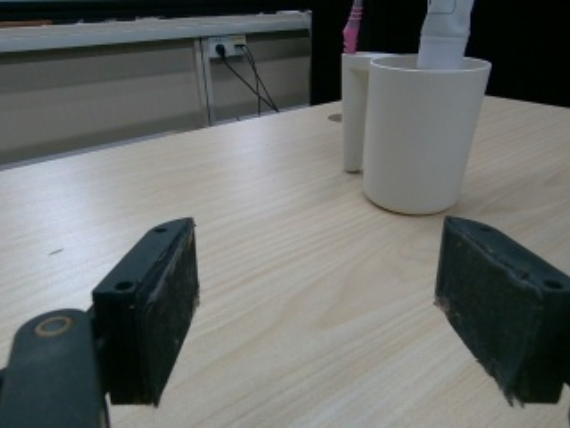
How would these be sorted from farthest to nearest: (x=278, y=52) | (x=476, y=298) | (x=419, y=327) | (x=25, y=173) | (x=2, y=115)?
(x=278, y=52) → (x=2, y=115) → (x=25, y=173) → (x=419, y=327) → (x=476, y=298)

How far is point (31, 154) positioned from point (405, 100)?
5.284 feet

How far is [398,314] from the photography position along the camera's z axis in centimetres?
18.8

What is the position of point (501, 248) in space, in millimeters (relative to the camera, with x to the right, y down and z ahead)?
(46, 7, 81)

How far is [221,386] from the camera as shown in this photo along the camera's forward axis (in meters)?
0.156

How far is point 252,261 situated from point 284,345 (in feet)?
0.224

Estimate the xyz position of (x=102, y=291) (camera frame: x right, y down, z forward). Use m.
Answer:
(-0.032, 0.013, 0.067)

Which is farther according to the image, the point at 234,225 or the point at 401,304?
the point at 234,225

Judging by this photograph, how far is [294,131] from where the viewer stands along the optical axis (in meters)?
0.469

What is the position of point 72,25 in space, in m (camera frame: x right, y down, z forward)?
(-0.771, -0.681, 1.393)

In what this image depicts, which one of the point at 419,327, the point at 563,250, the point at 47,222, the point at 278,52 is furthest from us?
the point at 278,52

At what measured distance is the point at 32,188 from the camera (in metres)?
0.339

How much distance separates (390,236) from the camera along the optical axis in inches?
9.86

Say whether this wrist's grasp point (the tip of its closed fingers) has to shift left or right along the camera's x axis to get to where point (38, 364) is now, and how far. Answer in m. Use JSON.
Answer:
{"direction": "left", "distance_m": 0.046}

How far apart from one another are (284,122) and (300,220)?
0.881 ft

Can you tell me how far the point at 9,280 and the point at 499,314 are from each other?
0.248 meters

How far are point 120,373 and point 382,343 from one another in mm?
129

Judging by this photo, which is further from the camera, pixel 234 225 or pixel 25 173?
pixel 25 173

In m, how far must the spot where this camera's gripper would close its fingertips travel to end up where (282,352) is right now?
0.079

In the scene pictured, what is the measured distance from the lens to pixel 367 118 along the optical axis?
0.892 feet

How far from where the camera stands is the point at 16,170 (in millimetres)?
380

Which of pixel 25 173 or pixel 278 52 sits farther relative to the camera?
pixel 278 52

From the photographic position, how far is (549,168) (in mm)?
340

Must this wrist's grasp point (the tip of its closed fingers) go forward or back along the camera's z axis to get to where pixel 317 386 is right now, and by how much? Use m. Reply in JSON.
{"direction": "forward", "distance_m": 0.041}

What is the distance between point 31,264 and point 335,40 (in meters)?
1.393

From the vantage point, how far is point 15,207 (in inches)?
11.98

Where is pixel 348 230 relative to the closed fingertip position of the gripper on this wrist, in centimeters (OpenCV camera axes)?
(3.2, 0.4, 14.5)
